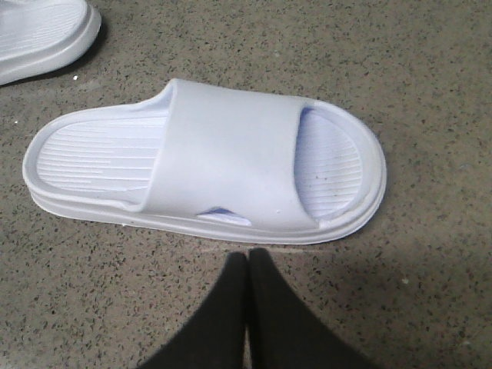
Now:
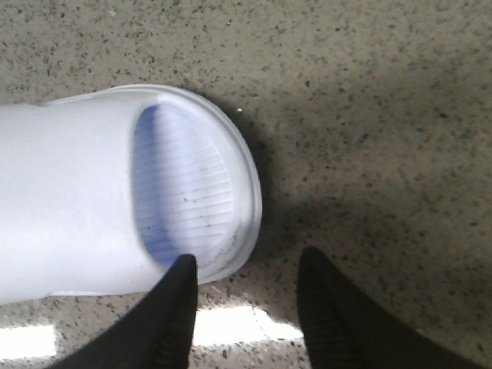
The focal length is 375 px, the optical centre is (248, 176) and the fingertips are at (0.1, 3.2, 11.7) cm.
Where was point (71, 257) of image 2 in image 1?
[245, 181]
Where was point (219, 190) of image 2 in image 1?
[349, 171]
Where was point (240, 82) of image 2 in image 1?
[368, 112]
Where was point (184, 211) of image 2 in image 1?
[314, 185]
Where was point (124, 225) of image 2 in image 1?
[285, 171]
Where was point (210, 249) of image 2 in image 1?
[334, 211]
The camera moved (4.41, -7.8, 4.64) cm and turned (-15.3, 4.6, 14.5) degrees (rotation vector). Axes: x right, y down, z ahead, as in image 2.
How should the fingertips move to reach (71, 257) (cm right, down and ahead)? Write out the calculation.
Same point in image 1: (245, 181)
Lens distortion: small
Without the rotation = (245, 181) rotated by (15.3, -4.6, -14.5) degrees = (203, 84)
Disparity in y = 84 − 257 = -173 px
Pixels from centre = 84 − 176 = -92 px
Depth = (focal length × move down − pixels from centre × move ahead) ÷ disparity = (375 × (-7.8) − (-92) × 4.64) ÷ (-173) = (-2925 − (-426.88)) ÷ (-173) = -2498.12 ÷ (-173) = 14.4 cm
Right of the camera = (x − centre x) × depth ÷ focal length = (71 − 248) × 14.4 ÷ 375 = -6.8 cm
Down from the camera = (y − centre y) × depth ÷ focal length = (257 − 176) × 14.4 ÷ 375 = 3.1 cm
Offset = (right, down, depth) − fingertips = (-6.8, 3.1, 14.4) − (0.1, 3.2, 11.7) = (-6.9, -0.1, 2.7) cm
Is that point where the fingertips would close? no
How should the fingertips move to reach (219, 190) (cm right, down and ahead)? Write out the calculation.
Same point in image 1: (349, 171)
Lens distortion: small
Without the rotation = (349, 171) rotated by (15.3, -4.6, -14.5) degrees = (304, 47)
Disparity in y = 47 − 190 = -143 px
Pixels from centre = 47 − 176 = -129 px
Depth = (focal length × move down − pixels from centre × move ahead) ÷ disparity = (375 × (-7.8) − (-129) × 4.64) ÷ (-143) = (-2925 − (-598.56)) ÷ (-143) = -2326.44 ÷ (-143) = 16.3 cm
Right of the camera = (x − centre x) × depth ÷ focal length = (219 − 248) × 16.3 ÷ 375 = -1.3 cm
Down from the camera = (y − centre y) × depth ÷ focal length = (190 − 176) × 16.3 ÷ 375 = 0.6 cm
Offset = (right, down, depth) − fingertips = (-1.3, 0.6, 16.3) − (0.1, 3.2, 11.7) = (-1.4, -2.6, 4.6) cm
Is that point where the fingertips would close? no
